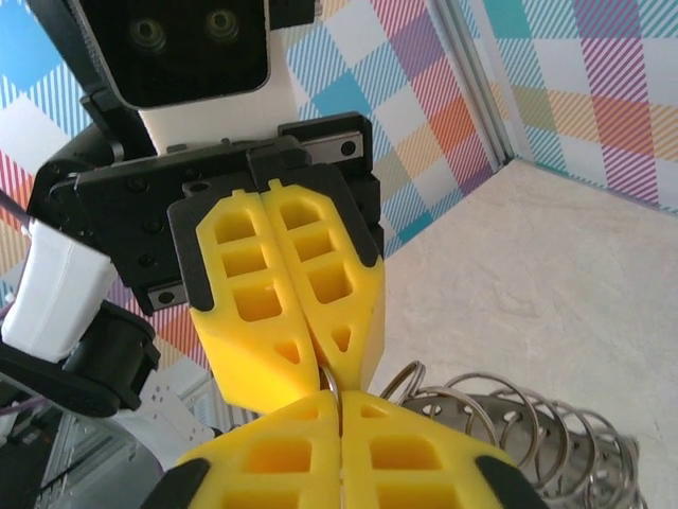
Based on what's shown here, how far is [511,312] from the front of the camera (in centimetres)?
62.3

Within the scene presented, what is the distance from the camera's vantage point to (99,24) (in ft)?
0.307

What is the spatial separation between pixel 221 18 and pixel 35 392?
40.9 centimetres

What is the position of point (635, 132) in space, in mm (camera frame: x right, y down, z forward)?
(421, -173, 576)

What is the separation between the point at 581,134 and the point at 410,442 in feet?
2.463

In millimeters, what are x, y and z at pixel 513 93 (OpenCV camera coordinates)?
(329, -297, 759)

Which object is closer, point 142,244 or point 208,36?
point 208,36

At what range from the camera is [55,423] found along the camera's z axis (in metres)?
1.151

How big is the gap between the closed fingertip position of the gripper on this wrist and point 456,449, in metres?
0.033

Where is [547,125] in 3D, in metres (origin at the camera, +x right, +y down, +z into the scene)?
(0.378, -0.231, 0.734)

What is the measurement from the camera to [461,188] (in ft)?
3.065

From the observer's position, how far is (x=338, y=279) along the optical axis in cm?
11.0

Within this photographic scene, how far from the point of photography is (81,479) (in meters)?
0.908

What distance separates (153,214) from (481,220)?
0.745 metres

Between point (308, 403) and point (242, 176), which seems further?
point (242, 176)

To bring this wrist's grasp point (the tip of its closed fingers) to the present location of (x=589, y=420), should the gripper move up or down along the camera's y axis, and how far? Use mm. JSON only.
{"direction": "down", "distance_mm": 154}

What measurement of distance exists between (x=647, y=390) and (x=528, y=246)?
0.929 ft

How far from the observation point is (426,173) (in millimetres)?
883

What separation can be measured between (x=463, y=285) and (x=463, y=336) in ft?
0.334

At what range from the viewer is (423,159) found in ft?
2.842

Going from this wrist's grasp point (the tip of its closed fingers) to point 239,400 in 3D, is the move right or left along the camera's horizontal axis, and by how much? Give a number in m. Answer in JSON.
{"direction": "left", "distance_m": 0.026}

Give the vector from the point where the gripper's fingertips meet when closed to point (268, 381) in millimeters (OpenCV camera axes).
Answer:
(-17, -6, 3)

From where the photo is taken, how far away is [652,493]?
404mm

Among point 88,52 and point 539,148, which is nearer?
point 88,52

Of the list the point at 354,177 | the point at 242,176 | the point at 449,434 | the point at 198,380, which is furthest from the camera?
the point at 198,380

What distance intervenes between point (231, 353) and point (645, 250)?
0.664m

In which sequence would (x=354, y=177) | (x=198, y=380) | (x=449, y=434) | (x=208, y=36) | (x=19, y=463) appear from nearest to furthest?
(x=449, y=434), (x=208, y=36), (x=354, y=177), (x=198, y=380), (x=19, y=463)
